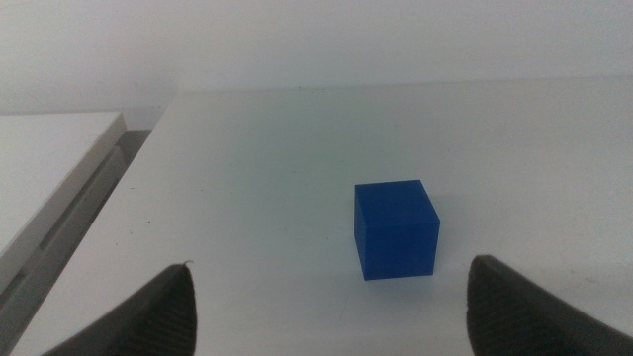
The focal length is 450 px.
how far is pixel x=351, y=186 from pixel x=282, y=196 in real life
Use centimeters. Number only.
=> 6.5
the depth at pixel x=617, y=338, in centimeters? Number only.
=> 7.6
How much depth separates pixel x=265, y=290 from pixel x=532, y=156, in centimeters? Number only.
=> 12.8
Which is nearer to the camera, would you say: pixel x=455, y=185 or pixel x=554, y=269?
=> pixel x=554, y=269
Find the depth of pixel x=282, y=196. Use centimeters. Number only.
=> 41.0
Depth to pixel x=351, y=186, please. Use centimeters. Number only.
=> 41.8
